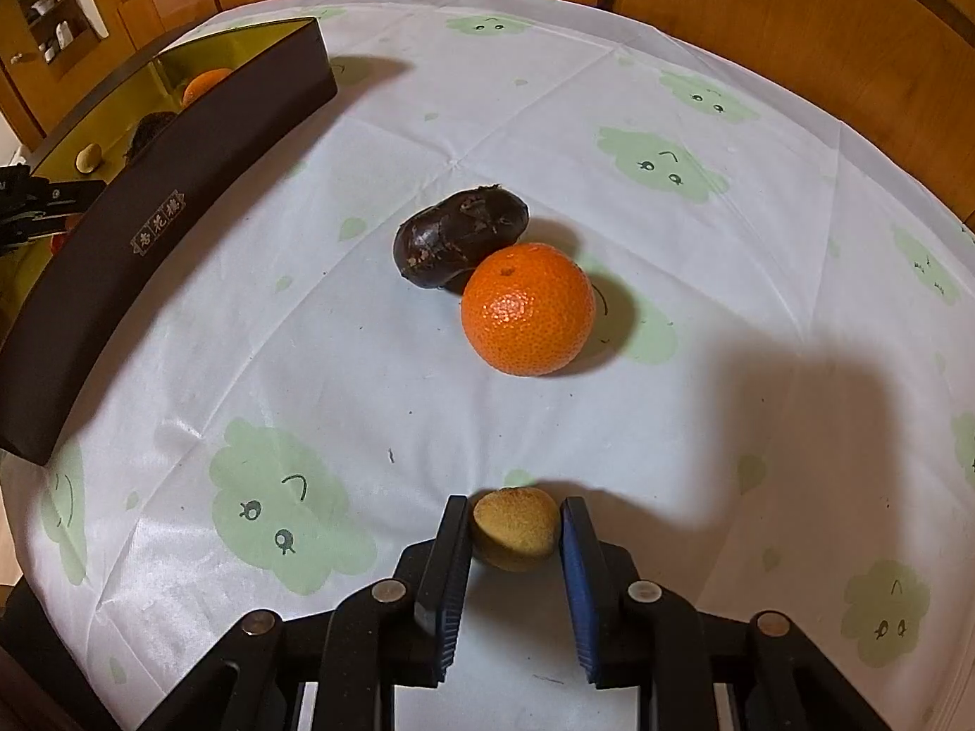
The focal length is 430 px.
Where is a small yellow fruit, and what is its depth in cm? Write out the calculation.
Position in the image: (514, 520)
Edge pixels: (516, 487), (516, 571)
Size in the image = 571 − 487 = 84 px
Actual size ≈ 2.3 cm
Distance from the camera = focal length × actual size ÷ size in the image = 430 × 2.3 ÷ 84 = 11.8 cm
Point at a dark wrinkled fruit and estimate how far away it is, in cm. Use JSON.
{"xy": [455, 234], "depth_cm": 12.2}
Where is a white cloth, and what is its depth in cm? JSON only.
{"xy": [815, 408], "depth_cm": 13.8}
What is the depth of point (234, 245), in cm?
15.7
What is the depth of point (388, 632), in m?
0.069
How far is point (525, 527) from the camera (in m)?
0.107
